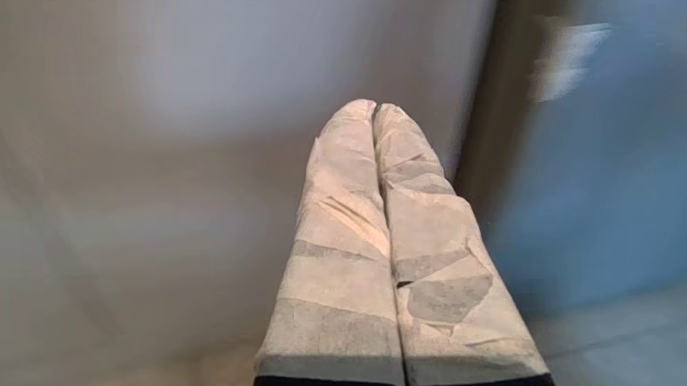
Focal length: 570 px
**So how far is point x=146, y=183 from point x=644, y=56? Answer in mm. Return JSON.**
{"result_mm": 555}

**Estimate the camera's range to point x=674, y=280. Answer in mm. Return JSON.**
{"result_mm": 1151}

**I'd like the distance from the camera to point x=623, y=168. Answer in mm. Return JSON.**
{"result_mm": 753}

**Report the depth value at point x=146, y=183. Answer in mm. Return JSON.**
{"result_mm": 647}

